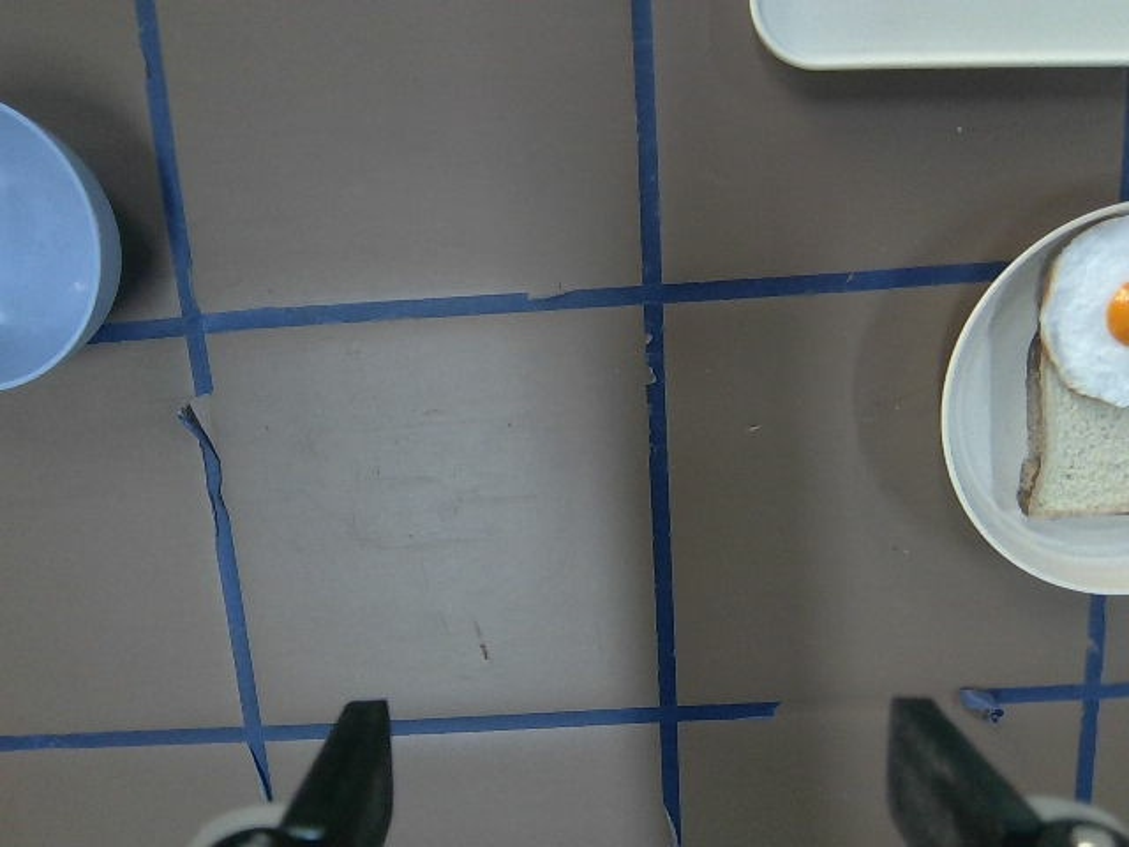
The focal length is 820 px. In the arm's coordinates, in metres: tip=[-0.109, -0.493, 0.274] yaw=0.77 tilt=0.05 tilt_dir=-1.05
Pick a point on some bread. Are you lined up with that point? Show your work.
Bread: at (1076, 468)
Spot straight below the gripper: (601, 451)
Offset right in the image ≈ 0.242 m
Offset up in the image ≈ -0.009 m
Image right, in the arm's axes = (cos(yaw), sin(yaw)) = (cos(0.77), sin(0.77)) = (0.718, 0.696)
Image up, in the arm's axes = (-sin(yaw), cos(yaw)) = (-0.696, 0.718)
Move = offset right · image right + offset up · image up = 0.242 · (0.718, 0.696) + (-0.009) · (-0.696, 0.718) = (0.180, 0.162) m
Goal = tip + move = (-0.109, -0.493) + (0.180, 0.162) = (0.071, -0.331) m
Length of the move = √(0.180² + 0.162²) = 0.242 m
Lined up (within 0.02 m)? 0.242 ≥ 0.02, so no
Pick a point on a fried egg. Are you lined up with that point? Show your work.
Fried egg: at (1084, 318)
Spot straight below the gripper: (601, 451)
Offset right in the image ≈ 0.232 m
Offset up in the image ≈ 0.067 m
Image right, in the arm's axes = (cos(yaw), sin(yaw)) = (cos(0.77), sin(0.77)) = (0.718, 0.696)
Image up, in the arm's axes = (-sin(yaw), cos(yaw)) = (-0.696, 0.718)
Move = offset right · image right + offset up · image up = 0.232 · (0.718, 0.696) + 0.067 · (-0.696, 0.718) = (0.120, 0.210) m
Goal = tip + move = (-0.109, -0.493) + (0.120, 0.210) = (0.011, -0.283) m
Length of the move = √(0.120² + 0.210²) = 0.242 m
Lined up (within 0.02 m)? 0.242 ≥ 0.02, so no
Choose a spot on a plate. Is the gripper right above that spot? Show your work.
Plate: at (1080, 554)
Spot straight below the gripper: (601, 451)
Offset right in the image ≈ 0.255 m
Offset up in the image ≈ -0.059 m
Image right, in the arm's axes = (cos(yaw), sin(yaw)) = (cos(0.77), sin(0.77)) = (0.718, 0.696)
Image up, in the arm's axes = (-sin(yaw), cos(yaw)) = (-0.696, 0.718)
Move = offset right · image right + offset up · image up = 0.255 · (0.718, 0.696) + (-0.059) · (-0.696, 0.718) = (0.224, 0.135) m
Goal = tip + move = (-0.109, -0.493) + (0.224, 0.135) = (0.115, -0.358) m
Length of the move = √(0.224² + 0.135²) = 0.262 m
Lined up (within 0.02 m)? 0.262 ≥ 0.02, so no
